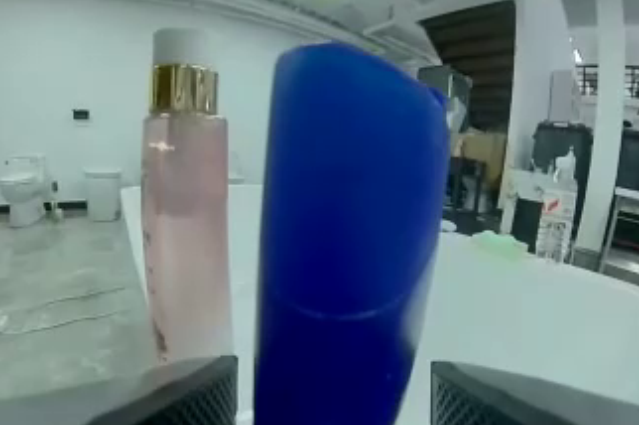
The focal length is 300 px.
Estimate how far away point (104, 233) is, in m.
2.204
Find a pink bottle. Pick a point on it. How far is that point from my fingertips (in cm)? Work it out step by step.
Where the fingertips would meet: at (310, 361), depth: about 10.7 cm
Pink bottle: at (185, 221), depth: about 14.5 cm
Forward = object depth - fingertip depth = 14.5 - 10.7 = 3.8 cm
Right of the fingertips: about -6.6 cm
Down from the fingertips: about -5.2 cm
Total distance = sqrt(forward^2 + right^2 + down^2) = sqrt(3.8^2 + (-6.6)^2 + (-5.2)^2) = 9.2 cm
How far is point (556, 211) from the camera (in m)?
0.549
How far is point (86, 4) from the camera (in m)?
2.350
